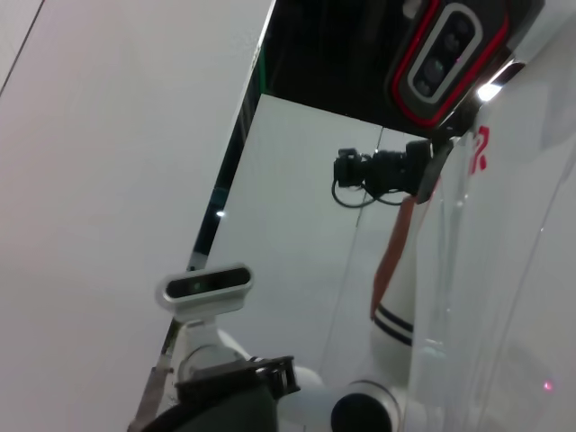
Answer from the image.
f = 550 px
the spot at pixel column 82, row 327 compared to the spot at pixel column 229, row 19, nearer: the spot at pixel column 82, row 327
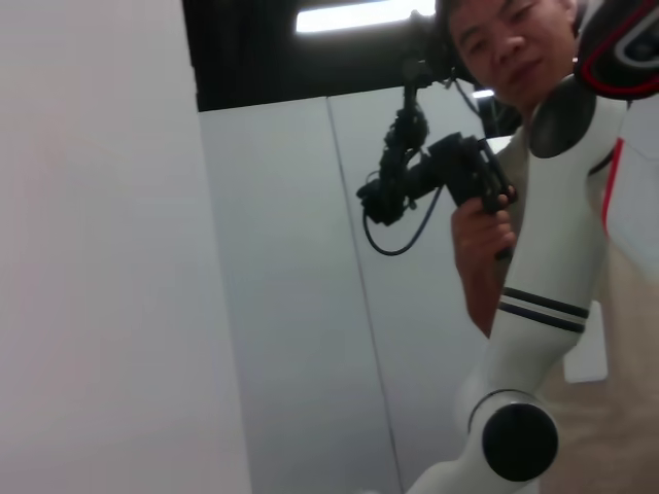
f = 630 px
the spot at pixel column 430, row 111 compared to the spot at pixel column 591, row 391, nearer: the spot at pixel column 591, row 391
